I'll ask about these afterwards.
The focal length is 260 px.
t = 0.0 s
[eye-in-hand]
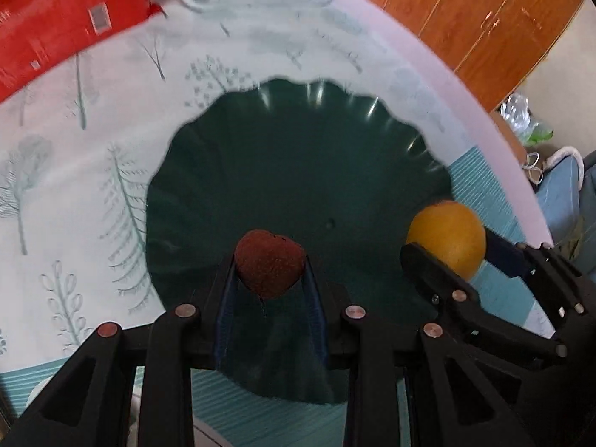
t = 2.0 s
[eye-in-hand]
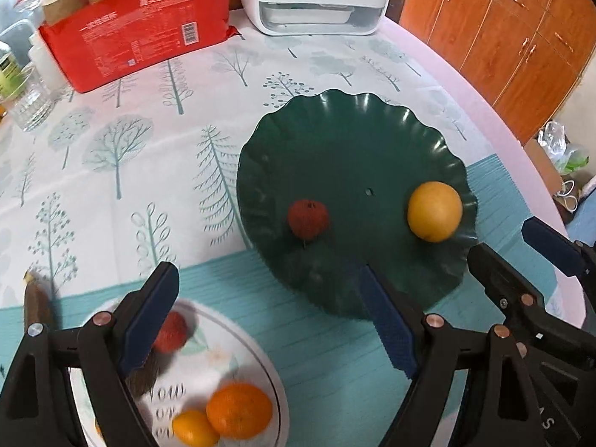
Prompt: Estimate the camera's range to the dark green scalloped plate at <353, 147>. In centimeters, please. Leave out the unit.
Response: 25.6

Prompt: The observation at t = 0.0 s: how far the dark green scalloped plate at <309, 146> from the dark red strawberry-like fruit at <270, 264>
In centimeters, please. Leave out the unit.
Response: 12.0

